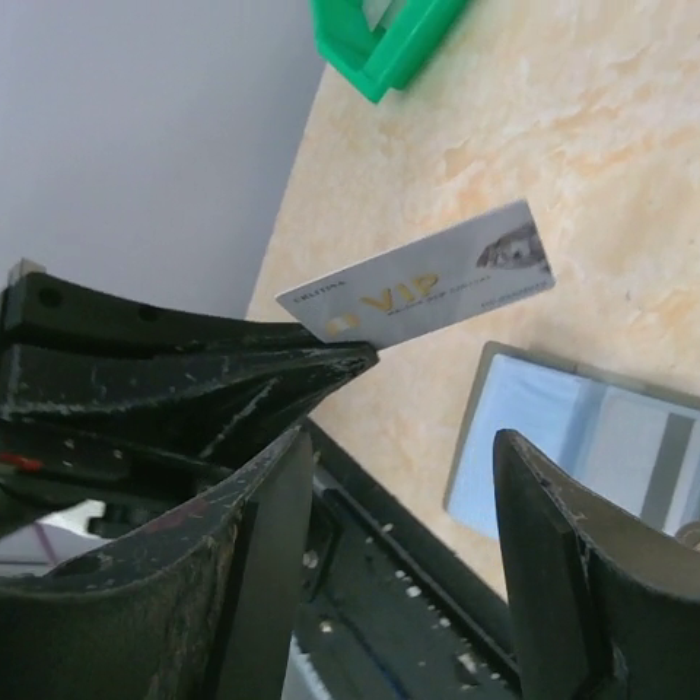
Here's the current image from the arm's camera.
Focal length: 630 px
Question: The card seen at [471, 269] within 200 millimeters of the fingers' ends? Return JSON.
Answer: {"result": true}

